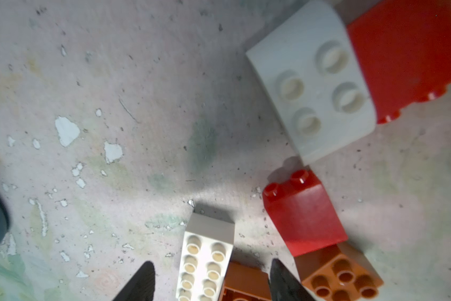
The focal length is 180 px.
So is the brown lego located at (245, 297) left of the fingers, or right of them?
Answer:
Aligning the TCP with the brown lego located at (245, 297) requires a shift to the right.
How far in front of the end effector tip, along its axis, is the small white brick located at (209, 234)? No need to be exact.
Answer:
For the fingertips to be even with the small white brick located at (209, 234), the arm must advance 0.02 metres.
What is the distance between the camera and the brown lego located at (245, 297)? No need to be exact.
Answer:
From where the picture was taken, the brown lego located at (245, 297) is about 0.12 metres away.
